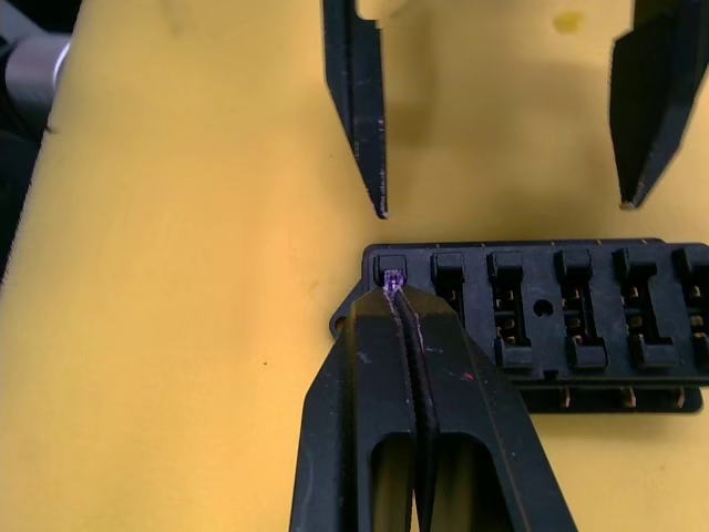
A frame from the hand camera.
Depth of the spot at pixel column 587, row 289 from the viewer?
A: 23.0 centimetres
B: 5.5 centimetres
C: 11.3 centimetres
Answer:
C: 11.3 centimetres
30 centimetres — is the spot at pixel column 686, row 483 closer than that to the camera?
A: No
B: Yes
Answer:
B: Yes
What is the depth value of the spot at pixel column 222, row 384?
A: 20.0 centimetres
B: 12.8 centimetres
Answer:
B: 12.8 centimetres
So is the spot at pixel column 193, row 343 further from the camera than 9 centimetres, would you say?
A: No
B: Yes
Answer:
B: Yes
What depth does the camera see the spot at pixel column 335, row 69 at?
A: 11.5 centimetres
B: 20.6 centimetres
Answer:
A: 11.5 centimetres
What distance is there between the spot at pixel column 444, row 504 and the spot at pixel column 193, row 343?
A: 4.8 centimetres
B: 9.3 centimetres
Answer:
B: 9.3 centimetres
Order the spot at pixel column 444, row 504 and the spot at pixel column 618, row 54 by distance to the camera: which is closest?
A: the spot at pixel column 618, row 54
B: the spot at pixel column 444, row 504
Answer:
B: the spot at pixel column 444, row 504
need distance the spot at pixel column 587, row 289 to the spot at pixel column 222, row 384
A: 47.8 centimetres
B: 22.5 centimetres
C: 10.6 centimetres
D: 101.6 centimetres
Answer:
C: 10.6 centimetres
